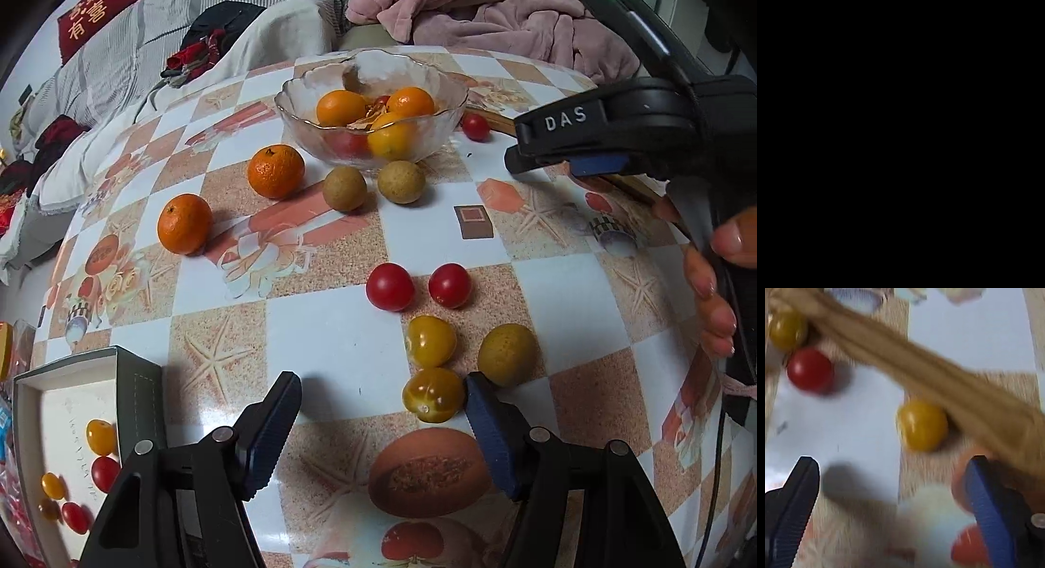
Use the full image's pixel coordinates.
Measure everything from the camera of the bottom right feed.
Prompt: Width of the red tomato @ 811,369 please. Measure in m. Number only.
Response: 0.023

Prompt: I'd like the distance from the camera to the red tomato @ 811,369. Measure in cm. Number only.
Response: 13.4

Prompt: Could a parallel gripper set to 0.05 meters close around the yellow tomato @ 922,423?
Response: Yes.

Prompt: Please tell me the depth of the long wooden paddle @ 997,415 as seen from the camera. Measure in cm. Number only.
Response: 12.3

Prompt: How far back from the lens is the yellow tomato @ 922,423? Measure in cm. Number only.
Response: 11.7

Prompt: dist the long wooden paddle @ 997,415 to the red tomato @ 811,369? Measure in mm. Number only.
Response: 85

